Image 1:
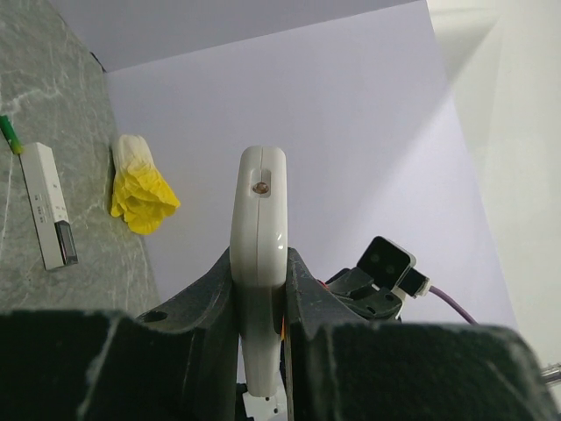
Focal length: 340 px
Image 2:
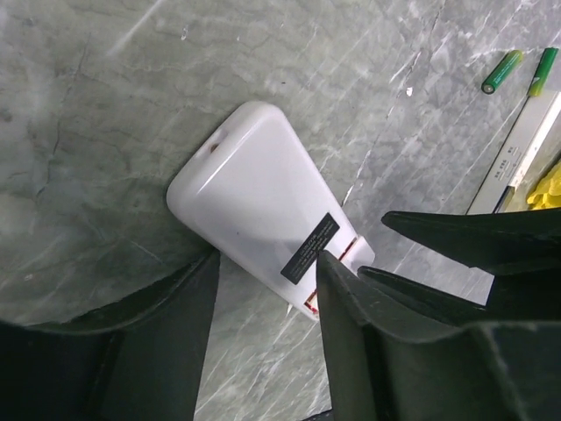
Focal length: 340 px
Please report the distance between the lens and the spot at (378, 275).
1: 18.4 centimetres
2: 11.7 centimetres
1
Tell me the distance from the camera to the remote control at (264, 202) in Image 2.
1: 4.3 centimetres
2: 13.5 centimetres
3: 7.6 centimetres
2
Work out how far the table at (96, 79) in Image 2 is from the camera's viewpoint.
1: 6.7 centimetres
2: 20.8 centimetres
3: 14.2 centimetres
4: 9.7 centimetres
4
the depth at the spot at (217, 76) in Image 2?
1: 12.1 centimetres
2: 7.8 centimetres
1
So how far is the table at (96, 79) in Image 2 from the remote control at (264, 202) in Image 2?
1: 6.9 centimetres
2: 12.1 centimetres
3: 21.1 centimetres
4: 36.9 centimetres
1
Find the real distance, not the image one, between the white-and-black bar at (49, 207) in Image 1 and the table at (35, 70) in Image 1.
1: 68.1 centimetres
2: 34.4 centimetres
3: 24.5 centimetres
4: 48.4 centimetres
3
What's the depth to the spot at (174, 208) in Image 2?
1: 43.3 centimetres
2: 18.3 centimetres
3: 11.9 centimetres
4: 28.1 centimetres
3
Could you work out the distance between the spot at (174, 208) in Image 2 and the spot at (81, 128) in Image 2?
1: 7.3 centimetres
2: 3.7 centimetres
2
